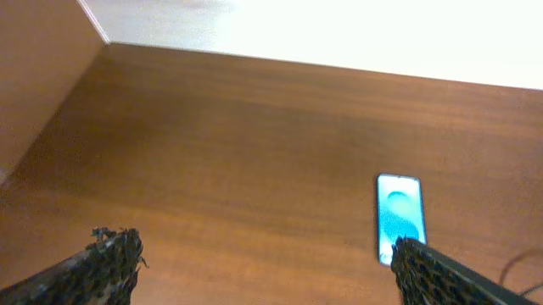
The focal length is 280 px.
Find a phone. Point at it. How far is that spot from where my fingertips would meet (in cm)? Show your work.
Where the fingertips would meet: pixel (269, 250), depth ~ 9.5 cm
Phone: pixel (400, 213), depth ~ 47.1 cm
Forward = object depth - fingertip depth = 47.1 - 9.5 = 37.6 cm
Right of the fingertips ~ 22.1 cm
Down from the fingertips ~ 7.0 cm
Distance = sqrt(forward**2 + right**2 + down**2) = sqrt(37.6**2 + 22.1**2 + 7.0**2) = 44.2 cm
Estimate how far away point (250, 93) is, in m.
0.63
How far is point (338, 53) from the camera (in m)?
0.63
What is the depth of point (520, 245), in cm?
44.7
